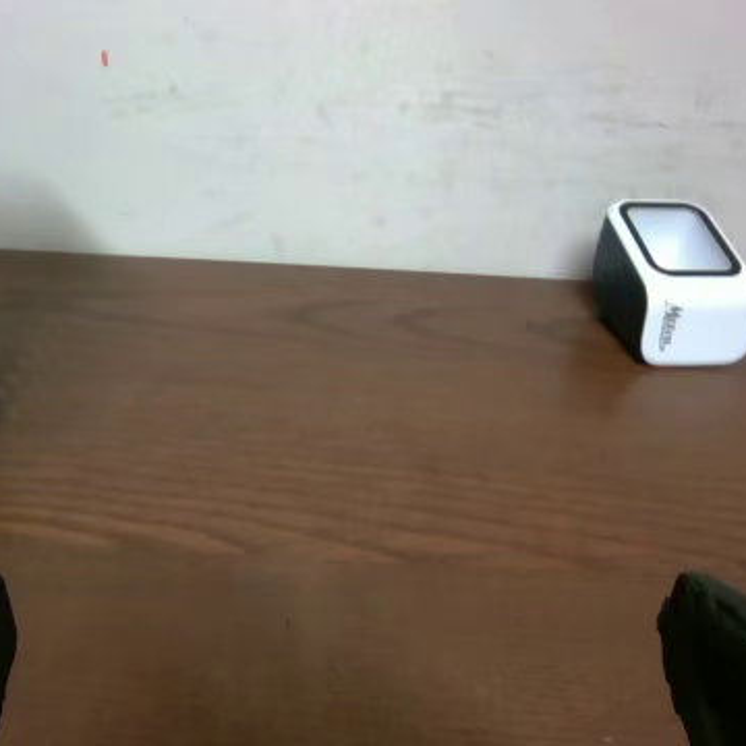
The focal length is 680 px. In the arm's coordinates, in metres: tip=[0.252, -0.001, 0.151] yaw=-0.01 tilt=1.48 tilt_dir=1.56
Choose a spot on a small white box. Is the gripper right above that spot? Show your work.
Small white box: at (674, 280)
Going straight down, the gripper lands: below the image
Gap right in the image ~ 0.242 m
Gap up in the image ~ 0.366 m
Image right, in the arm's axes = (cos(yaw), sin(yaw)) = (cos(-0.01), sin(-0.01)) = (1.000, -0.010)
Image up, in the arm's axes = (-sin(yaw), cos(yaw)) = (0.010, 1.000)
Move = gap right * image right + gap up * image up = 0.242 * (1.000, -0.010) + 0.366 * (0.010, 1.000) = (0.246, 0.364) m
New position = tip + move = (0.252, -0.001) + (0.246, 0.364) = (0.498, 0.363) m
Distance to move = sqrt(0.246**2 + 0.364**2) = 0.439 m
Lined up (within 0.02 m)? 0.439 >= 0.02, so no
